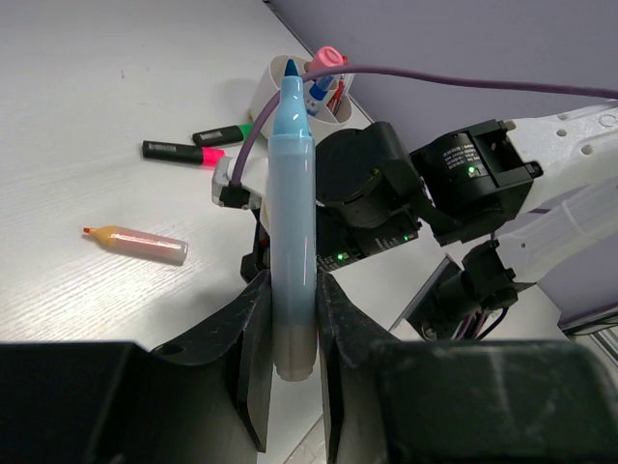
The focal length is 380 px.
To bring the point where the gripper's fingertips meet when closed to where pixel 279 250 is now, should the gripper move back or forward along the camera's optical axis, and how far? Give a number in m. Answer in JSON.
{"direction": "back", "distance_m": 0.034}

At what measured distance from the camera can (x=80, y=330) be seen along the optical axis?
0.33m

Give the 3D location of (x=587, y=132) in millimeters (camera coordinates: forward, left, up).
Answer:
(282, -208, 79)

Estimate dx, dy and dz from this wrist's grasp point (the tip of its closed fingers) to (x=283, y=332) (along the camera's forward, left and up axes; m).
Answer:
(-0.041, 0.002, -0.011)

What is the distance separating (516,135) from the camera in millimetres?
280

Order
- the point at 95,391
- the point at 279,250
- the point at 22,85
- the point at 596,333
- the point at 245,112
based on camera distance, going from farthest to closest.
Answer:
the point at 596,333, the point at 245,112, the point at 22,85, the point at 279,250, the point at 95,391

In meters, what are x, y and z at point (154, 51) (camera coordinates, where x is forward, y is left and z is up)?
(0.578, 0.242, 0.286)

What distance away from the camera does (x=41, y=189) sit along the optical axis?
37.8cm

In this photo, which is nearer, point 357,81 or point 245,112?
point 245,112

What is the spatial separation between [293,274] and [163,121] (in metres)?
0.47

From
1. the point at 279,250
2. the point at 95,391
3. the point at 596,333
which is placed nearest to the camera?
the point at 95,391

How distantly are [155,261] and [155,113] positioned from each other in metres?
0.23

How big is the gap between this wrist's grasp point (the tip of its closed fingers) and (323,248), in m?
0.18

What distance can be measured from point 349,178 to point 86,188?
1.014 ft

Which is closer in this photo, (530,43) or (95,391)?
(95,391)

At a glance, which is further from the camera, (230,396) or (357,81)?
(357,81)

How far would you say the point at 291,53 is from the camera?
79.9 cm

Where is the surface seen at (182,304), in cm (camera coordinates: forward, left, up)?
(39.3, 13.5, -7.0)

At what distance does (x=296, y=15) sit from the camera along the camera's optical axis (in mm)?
899

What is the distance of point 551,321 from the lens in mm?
770

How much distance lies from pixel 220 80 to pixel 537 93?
563mm

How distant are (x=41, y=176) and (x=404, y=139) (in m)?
0.70

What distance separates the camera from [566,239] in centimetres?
43.8

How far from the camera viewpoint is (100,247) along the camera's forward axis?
1.246 ft

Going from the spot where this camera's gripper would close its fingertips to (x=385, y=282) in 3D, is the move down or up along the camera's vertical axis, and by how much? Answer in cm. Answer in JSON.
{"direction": "down", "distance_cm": 5.3}

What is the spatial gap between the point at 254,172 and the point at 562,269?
73.9 cm

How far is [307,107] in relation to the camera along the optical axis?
0.54 m
